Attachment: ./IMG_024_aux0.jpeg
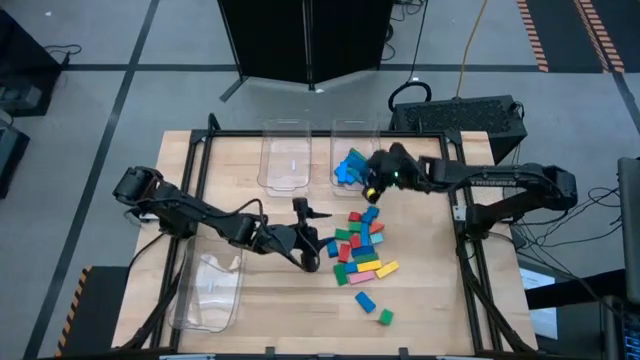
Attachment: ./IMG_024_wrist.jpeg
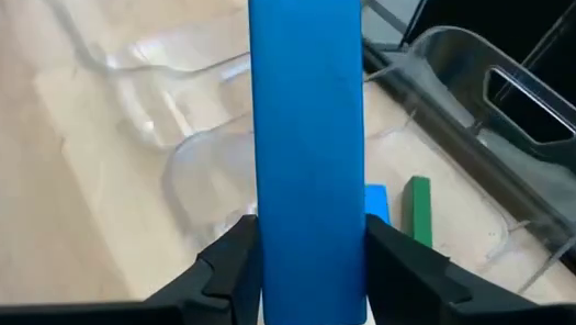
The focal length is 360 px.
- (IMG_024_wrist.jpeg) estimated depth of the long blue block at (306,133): 94mm.
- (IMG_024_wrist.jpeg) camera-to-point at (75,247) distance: 269mm.
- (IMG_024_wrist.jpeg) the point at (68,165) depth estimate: 306mm.
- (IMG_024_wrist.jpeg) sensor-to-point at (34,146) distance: 313mm.
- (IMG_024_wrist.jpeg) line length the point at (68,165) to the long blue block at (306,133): 289mm.
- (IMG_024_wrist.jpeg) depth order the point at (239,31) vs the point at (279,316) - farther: The point at (239,31).
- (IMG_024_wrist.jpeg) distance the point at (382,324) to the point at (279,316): 28mm.
